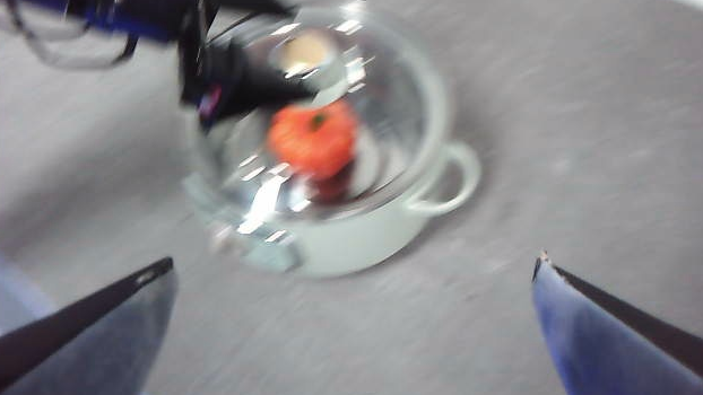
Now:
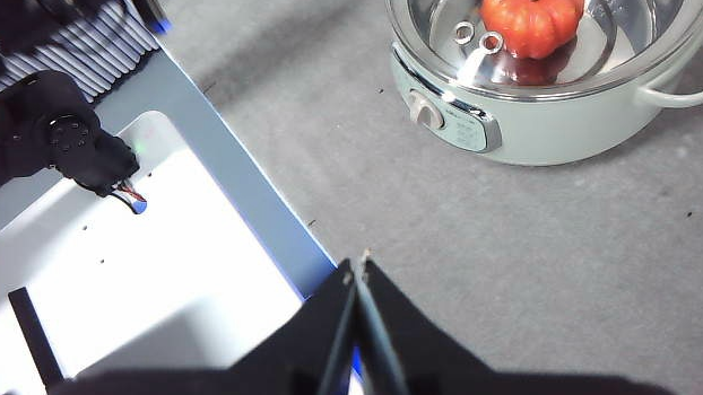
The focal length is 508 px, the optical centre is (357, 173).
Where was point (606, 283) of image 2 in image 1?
[416, 376]
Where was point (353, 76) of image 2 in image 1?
[154, 208]
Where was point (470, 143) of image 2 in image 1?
[273, 266]
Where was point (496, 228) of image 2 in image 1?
[314, 342]
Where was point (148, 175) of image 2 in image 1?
out of view
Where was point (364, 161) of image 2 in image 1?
hidden
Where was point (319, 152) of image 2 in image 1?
hidden
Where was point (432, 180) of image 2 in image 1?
[246, 304]
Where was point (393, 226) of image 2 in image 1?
[211, 361]
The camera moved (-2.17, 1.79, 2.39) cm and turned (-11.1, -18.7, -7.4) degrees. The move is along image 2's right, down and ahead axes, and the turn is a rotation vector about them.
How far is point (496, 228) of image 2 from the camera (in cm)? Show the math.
Match in image 1: (314, 342)
Lens distortion: small
Corrected for the turn = (314, 342) rotated by (11.1, 18.7, 7.4) degrees = (466, 244)
Shift in x = 466 − 496 = -30 px
Pixels from centre = 466 − 357 = 109 px
Depth = (focal length × move right − pixels from centre × move ahead) ÷ shift = (508 × (-2.17) − 109 × 2.39) ÷ (-30) = (-1102.36 − 260.51) ÷ (-30) = -1362.87 ÷ (-30) = 45.4 cm
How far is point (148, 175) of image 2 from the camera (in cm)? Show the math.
Match in image 1: out of view, so can't triangulate
Estimated depth ≈ 57.8 cm
